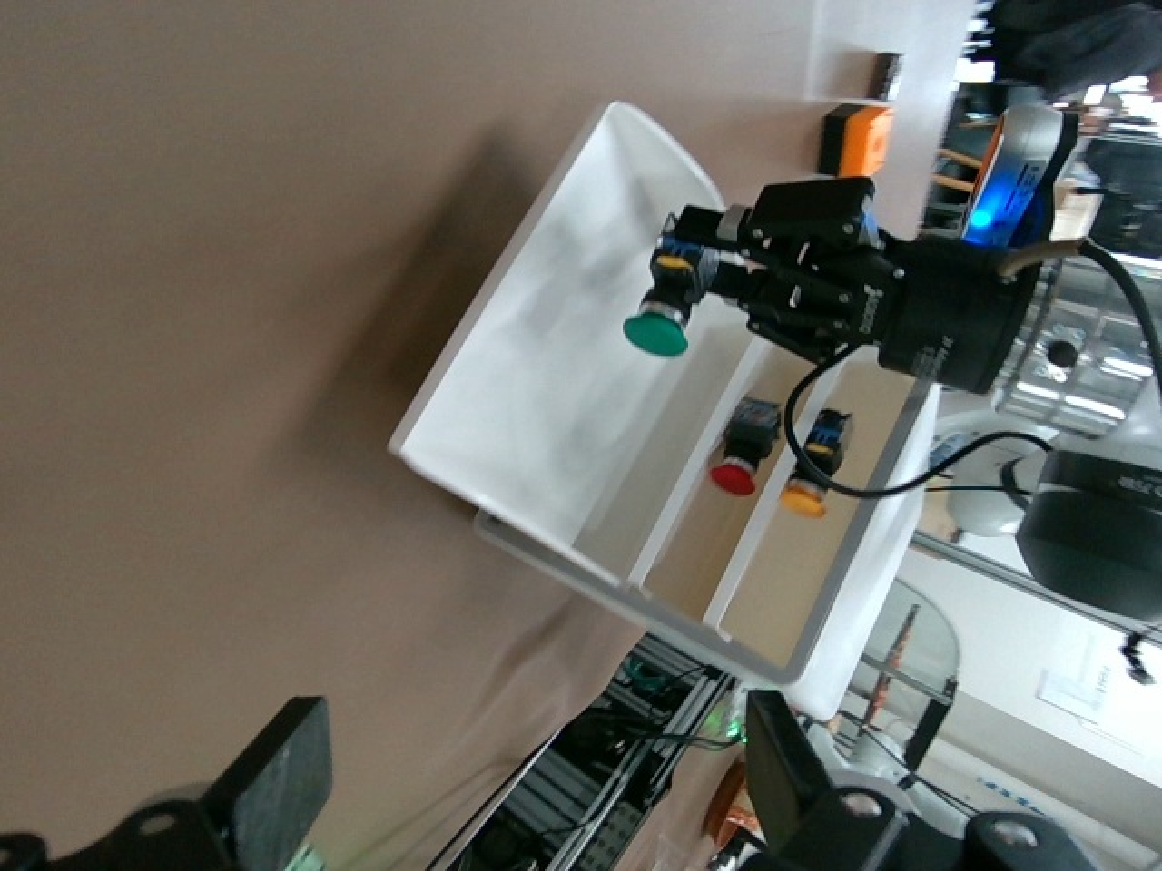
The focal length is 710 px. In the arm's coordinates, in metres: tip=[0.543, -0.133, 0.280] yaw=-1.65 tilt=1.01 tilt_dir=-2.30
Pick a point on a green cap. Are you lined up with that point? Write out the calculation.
Green cap: pixel (656, 327)
Going straight down, the gripper lands at: (49, 358)
Offset right in the picture ≈ 0.262 m
Offset up in the picture ≈ -0.048 m (measured in the arm's xy plane; from this camera angle, the point appears above the landing spot)
Picture right, in the arm's axes = (cos(yaw), sin(yaw)) = (cos(-1.65), sin(-1.65)) = (-0.079, -0.997)
Picture up, in the arm's axes = (-sin(yaw), cos(yaw)) = (0.997, -0.079)
Move = offset right × picture right + offset up × picture up = 0.262 × (-0.079, -0.997) + (-0.048) × (0.997, -0.079) = (-0.069, -0.257) m
Target = tip + move = (0.543, -0.133) + (-0.069, -0.257) = (0.474, -0.390) m
Distance to move = √((-0.069)² + (-0.257)²) = 0.266 m
Lined up (within 0.02 m)? 0.266 ≥ 0.02, so no
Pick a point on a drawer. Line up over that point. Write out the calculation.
Drawer: pixel (527, 363)
Going straight down, the gripper lands at: (49, 358)
Offset right in the picture ≈ 0.235 m
Offset up in the picture ≈ -0.089 m
Picture right, in the arm's axes = (cos(yaw), sin(yaw)) = (cos(-1.65), sin(-1.65)) = (-0.079, -0.997)
Picture up, in the arm's axes = (-sin(yaw), cos(yaw)) = (0.997, -0.079)
Move = offset right × picture right + offset up × picture up = 0.235 × (-0.079, -0.997) + (-0.089) × (0.997, -0.079) = (-0.107, -0.227) m
Target = tip + move = (0.543, -0.133) + (-0.107, -0.227) = (0.436, -0.360) m
Distance to move = √((-0.107)² + (-0.227)²) = 0.251 m
Lined up already (within 0.02 m)? 0.251 ≥ 0.02, so no
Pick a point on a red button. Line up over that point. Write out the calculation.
Red button: pixel (736, 478)
Going straight down, the gripper lands at: (49, 358)
Offset right in the picture ≈ 0.343 m
Offset up in the picture ≈ -0.205 m
Picture right, in the arm's axes = (cos(yaw), sin(yaw)) = (cos(-1.65), sin(-1.65)) = (-0.079, -0.997)
Picture up, in the arm's axes = (-sin(yaw), cos(yaw)) = (0.997, -0.079)
Move = offset right × picture right + offset up × picture up = 0.343 × (-0.079, -0.997) + (-0.205) × (0.997, -0.079) = (-0.231, -0.326) m
Target = tip + move = (0.543, -0.133) + (-0.231, -0.326) = (0.312, -0.459) m
Distance to move = √((-0.231)² + (-0.326)²) = 0.400 m
Lined up already (within 0.02 m)? 0.400 ≥ 0.02, so no
